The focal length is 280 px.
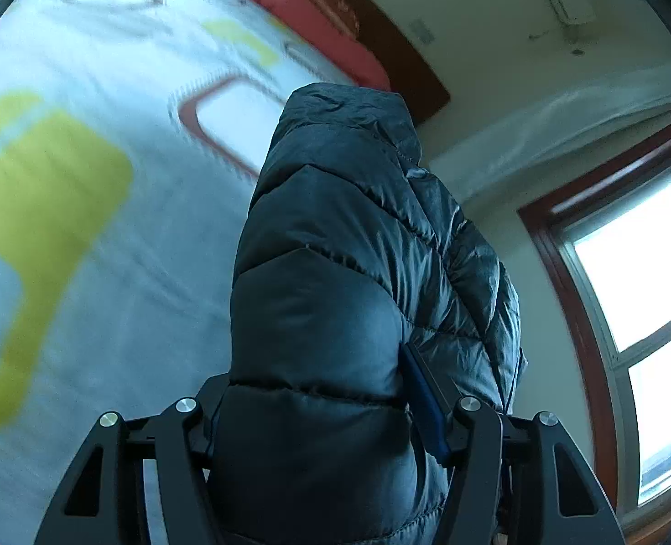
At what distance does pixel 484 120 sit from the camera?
4.122 feet

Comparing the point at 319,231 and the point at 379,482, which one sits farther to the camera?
the point at 319,231

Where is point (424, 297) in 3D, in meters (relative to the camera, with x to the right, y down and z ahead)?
(0.042, 0.011, 0.125)

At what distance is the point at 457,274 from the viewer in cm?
14.7

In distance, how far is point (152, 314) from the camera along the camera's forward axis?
13.8cm

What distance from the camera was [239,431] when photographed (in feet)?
0.21

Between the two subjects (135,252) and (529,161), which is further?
(529,161)

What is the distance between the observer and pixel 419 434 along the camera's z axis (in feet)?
0.27

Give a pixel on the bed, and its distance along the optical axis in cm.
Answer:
[101, 277], 11.8 cm

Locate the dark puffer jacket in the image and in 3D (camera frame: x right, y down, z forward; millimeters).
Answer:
[330, 268], at (-2, -1, 92)

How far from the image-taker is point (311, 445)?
0.07 m

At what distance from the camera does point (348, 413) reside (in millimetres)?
74

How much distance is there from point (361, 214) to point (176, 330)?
5.00 inches

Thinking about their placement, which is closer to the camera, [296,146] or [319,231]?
[319,231]

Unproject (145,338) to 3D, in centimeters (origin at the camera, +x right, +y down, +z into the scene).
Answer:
(-10.8, 3.7, 12.9)

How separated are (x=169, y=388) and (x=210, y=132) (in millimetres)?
230

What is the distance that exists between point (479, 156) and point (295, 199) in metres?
0.87

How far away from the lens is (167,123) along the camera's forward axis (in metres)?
0.19

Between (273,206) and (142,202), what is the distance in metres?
0.12
